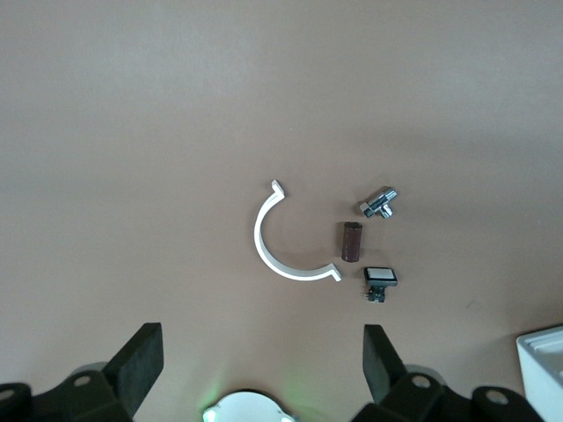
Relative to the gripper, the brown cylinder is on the right.
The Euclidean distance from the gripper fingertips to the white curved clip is 418 mm.
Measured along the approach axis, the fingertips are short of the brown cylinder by 378 mm.
